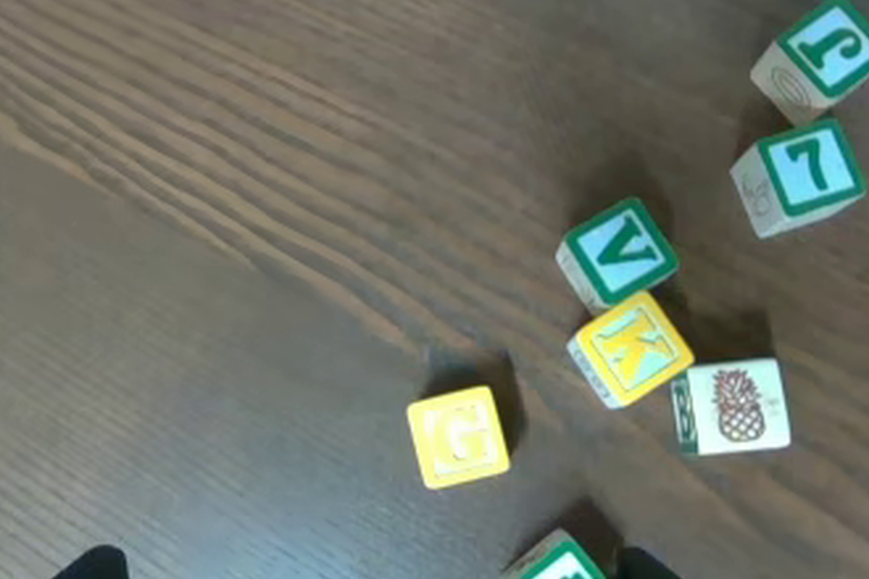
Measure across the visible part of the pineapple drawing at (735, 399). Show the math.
True span ≈ 2.3 cm
Opposite edges: (729, 372), (746, 441)
Apparent span = √((746 − 729)² + (441 − 372)²) = 71 px
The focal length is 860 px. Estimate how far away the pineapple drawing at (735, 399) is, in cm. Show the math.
Distance = focal length × true span / apparent span = 860 × 2.3 / 71 = 27.9 cm
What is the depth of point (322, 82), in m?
0.357
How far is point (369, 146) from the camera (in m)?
0.349
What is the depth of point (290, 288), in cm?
34.3
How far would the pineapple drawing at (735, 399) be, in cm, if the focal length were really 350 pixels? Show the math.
Distance = focal length × true span / apparent span = 350 × 2.3 / 71 = 11.3 cm
